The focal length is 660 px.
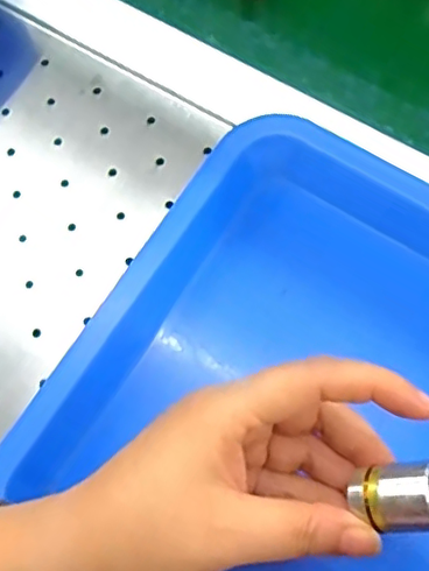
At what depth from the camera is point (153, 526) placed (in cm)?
21.2

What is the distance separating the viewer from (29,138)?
0.392m

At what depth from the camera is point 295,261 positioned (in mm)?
360

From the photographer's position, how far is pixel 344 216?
14.12 inches

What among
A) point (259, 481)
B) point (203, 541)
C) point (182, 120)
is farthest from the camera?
point (182, 120)

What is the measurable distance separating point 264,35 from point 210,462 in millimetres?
289

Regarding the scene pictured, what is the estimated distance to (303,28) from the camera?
0.418m

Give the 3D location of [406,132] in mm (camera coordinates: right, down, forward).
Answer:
(112, -89, 381)

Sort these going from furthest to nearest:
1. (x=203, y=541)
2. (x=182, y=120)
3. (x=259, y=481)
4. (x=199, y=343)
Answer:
(x=182, y=120), (x=199, y=343), (x=259, y=481), (x=203, y=541)

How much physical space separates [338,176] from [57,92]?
0.580 ft

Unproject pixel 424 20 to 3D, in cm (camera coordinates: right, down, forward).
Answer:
(13.9, -17.6, 43.3)

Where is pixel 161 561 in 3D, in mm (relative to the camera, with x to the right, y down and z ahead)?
(-17, 89, 212)

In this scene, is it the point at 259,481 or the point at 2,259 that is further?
the point at 2,259

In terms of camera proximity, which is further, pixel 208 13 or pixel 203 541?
pixel 208 13

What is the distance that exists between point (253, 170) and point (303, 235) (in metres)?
0.045

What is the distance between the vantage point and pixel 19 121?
39.9 cm

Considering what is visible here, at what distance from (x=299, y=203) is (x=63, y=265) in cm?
13.5

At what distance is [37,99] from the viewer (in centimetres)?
40.0

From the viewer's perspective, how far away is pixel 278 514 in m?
0.219

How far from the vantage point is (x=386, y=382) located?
8.75 inches

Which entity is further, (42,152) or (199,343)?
(42,152)

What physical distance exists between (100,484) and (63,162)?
217 millimetres

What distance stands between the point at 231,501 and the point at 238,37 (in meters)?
0.294
